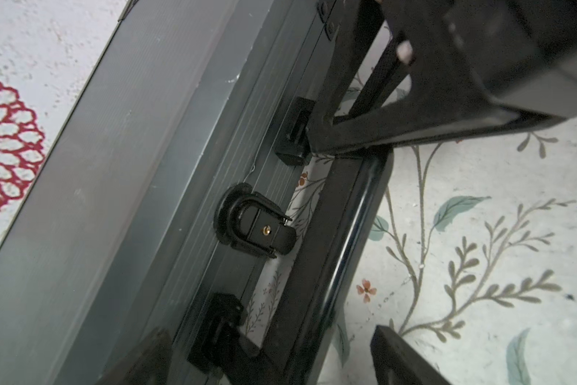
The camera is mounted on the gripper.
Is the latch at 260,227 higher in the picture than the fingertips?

yes

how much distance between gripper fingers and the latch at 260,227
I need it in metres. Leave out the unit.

0.050

